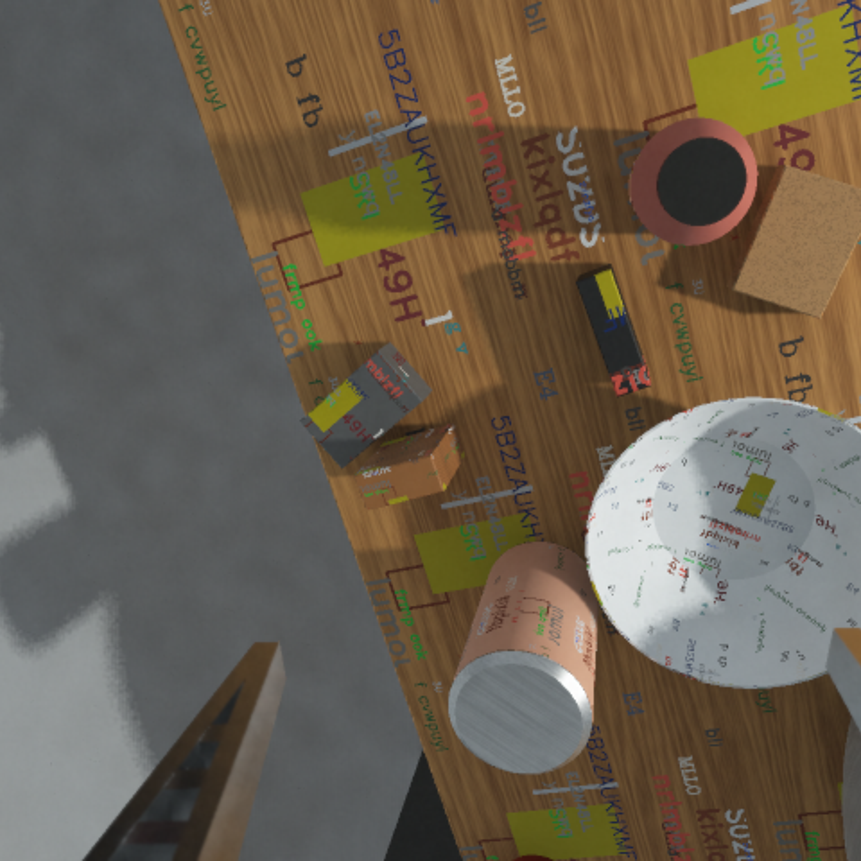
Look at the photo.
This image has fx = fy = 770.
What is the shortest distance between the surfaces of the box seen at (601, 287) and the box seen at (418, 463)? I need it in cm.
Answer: 9.4
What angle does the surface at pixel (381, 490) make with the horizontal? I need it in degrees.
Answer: 0
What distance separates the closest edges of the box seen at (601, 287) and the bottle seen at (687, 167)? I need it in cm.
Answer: 2.5
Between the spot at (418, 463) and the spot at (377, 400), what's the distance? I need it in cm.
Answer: 5.1
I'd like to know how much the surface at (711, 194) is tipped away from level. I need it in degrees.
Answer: 0
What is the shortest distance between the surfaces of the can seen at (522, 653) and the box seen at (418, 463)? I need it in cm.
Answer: 6.1
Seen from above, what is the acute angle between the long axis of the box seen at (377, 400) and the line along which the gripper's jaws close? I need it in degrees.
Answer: 39
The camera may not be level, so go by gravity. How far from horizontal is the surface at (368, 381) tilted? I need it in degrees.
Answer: 0
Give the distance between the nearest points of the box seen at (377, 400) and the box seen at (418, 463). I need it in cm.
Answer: 0.5
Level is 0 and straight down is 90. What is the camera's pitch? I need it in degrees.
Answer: 68
